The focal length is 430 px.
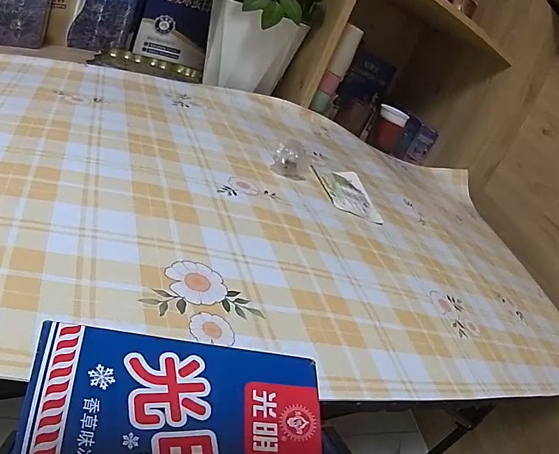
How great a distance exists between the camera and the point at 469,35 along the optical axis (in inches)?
32.26

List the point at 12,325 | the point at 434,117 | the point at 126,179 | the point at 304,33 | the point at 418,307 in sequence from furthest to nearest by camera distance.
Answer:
the point at 434,117
the point at 304,33
the point at 418,307
the point at 126,179
the point at 12,325

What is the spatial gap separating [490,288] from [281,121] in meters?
0.404

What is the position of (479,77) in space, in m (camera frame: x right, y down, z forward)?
(0.491, -0.371, 0.909)

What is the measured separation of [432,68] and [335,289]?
94.5 centimetres

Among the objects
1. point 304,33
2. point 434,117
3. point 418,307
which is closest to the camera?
point 418,307

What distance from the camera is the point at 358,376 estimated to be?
0.841ft

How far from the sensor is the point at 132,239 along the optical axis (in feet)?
0.864

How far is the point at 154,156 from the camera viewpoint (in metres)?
0.382

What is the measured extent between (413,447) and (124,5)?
116.8 cm

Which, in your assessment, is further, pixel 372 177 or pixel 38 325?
pixel 372 177

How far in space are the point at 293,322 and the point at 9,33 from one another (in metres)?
0.766

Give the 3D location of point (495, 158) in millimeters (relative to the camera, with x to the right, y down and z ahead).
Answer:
(536, -190, 960)

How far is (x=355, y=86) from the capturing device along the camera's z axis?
1072 mm

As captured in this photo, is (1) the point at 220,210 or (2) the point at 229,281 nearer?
(2) the point at 229,281

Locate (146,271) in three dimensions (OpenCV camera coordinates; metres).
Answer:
(-0.078, 0.025, 0.245)

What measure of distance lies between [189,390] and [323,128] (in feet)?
2.344

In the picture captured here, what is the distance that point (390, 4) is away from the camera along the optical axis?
1024 millimetres

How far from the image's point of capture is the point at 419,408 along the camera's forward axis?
10.83 inches

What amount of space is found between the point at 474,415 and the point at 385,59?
0.911 m

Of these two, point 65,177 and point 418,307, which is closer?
point 65,177

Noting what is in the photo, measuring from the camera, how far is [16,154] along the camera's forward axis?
0.292 m

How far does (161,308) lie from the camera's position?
226 millimetres
